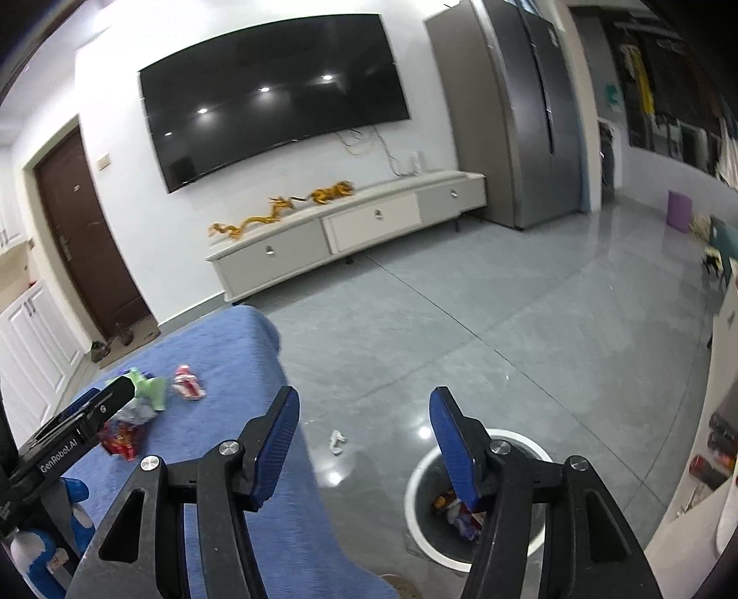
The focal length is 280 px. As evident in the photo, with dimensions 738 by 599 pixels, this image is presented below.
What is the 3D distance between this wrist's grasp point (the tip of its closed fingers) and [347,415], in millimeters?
770

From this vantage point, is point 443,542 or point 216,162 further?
point 216,162

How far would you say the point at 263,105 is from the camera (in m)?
1.173

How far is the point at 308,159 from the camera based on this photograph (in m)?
1.494

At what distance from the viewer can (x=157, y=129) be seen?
96.9 cm

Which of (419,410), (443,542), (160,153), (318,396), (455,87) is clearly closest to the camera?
(443,542)

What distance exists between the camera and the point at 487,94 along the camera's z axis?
1243 mm

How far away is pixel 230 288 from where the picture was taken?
55.16 inches

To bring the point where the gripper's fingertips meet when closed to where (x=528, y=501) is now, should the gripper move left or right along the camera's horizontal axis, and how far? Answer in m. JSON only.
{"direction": "right", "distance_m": 0.040}

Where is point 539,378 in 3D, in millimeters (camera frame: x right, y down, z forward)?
(564, 187, 776)

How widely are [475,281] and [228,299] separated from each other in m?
1.294

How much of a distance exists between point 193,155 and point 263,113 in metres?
0.456

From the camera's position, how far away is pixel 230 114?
3.688 ft

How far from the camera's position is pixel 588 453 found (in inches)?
20.56

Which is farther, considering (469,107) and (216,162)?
(469,107)

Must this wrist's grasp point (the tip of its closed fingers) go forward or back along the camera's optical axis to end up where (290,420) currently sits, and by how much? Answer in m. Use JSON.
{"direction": "back", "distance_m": 0.027}

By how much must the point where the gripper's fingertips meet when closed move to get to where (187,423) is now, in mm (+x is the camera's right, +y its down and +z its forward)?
(-243, 104, 184)

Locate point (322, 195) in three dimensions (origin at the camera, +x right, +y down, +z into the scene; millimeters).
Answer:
(-241, -724, 1516)

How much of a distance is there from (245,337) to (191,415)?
16.7 centimetres

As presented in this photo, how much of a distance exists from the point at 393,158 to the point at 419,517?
6.393ft

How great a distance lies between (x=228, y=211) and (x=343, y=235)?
0.716 meters

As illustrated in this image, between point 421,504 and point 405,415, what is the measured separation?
0.406 metres

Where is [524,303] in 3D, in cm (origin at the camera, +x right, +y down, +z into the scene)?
(69.2, -7.3, 108.4)

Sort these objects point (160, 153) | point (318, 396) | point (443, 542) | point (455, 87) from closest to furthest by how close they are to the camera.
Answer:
point (443, 542) → point (318, 396) → point (160, 153) → point (455, 87)

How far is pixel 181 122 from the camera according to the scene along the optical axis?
1.016 meters

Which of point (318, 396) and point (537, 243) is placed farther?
point (537, 243)

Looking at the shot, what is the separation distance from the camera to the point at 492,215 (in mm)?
1830
